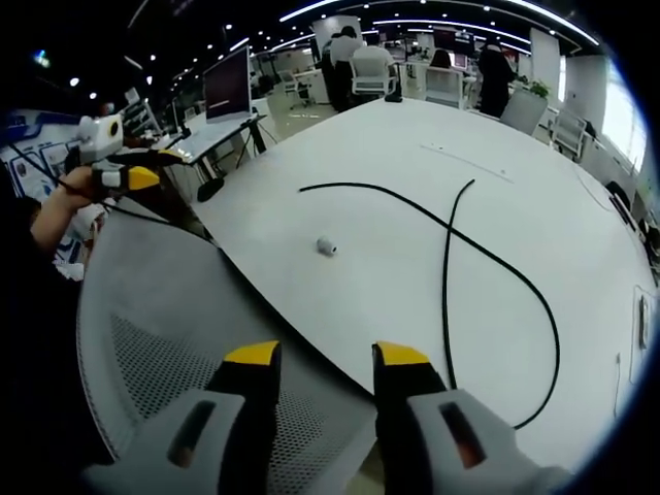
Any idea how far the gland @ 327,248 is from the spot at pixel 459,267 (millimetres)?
about 214mm

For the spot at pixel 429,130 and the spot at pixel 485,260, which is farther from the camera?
the spot at pixel 429,130

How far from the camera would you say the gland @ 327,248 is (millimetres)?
about 353mm

